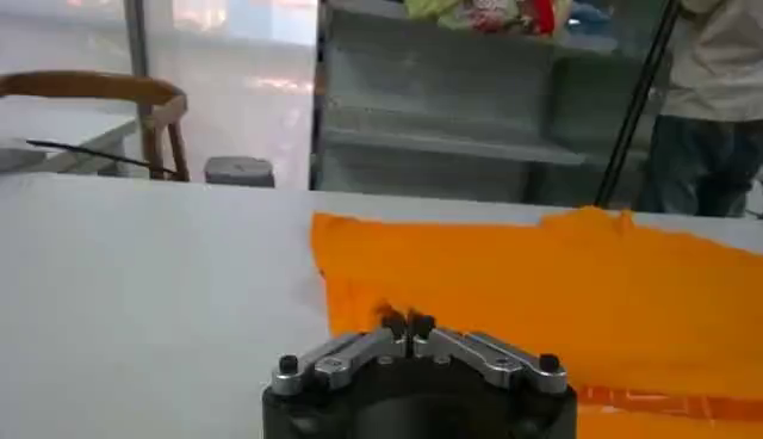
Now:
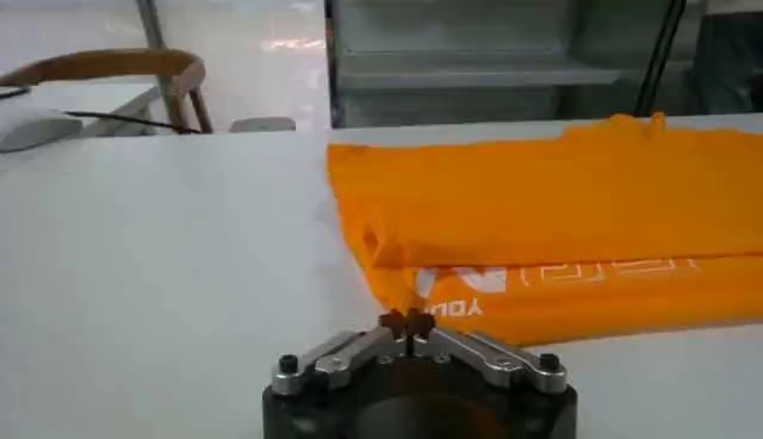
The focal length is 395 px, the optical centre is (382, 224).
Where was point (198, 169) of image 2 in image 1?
[170, 224]
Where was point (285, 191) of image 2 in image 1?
[263, 260]
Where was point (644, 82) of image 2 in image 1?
[607, 168]
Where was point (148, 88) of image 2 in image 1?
[125, 122]
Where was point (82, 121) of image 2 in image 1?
[46, 152]
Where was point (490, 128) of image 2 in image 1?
[472, 207]
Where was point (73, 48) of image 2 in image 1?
[49, 63]
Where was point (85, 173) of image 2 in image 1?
[41, 215]
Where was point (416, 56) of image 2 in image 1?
[399, 117]
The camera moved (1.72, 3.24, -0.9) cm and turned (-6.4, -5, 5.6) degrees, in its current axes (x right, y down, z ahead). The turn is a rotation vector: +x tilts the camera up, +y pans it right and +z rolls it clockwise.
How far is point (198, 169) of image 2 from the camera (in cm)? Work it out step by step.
Match in image 1: (170, 224)
Lens distortion: small
Without the rotation = (170, 224) rotated by (6.4, 5, -5.6) degrees = (211, 199)
Parallax in y = 199 - 169 = 30 px
Pixels from centre = 199 - 224 = -25 px
Depth = (focal length * move down - pixels from centre * move ahead) / parallax = (395 * 3.24 - (-25) * (-0.9)) / 30 = (1279.8 - 22.5) / 30 = 1257.3 / 30 = 41.9 cm
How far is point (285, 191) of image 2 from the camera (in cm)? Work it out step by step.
Match in image 1: (263, 260)
Lens distortion: small
Without the rotation = (263, 260) rotated by (6.4, 5, -5.6) degrees = (302, 225)
Parallax in y = 225 - 191 = 34 px
Pixels from centre = 225 - 224 = 1 px
Depth = (focal length * move down - pixels from centre * move ahead) / parallax = (395 * 3.24 - 1 * (-0.9)) / 34 = (1279.8 - (-0.9)) / 34 = 1280.7 / 34 = 37.7 cm
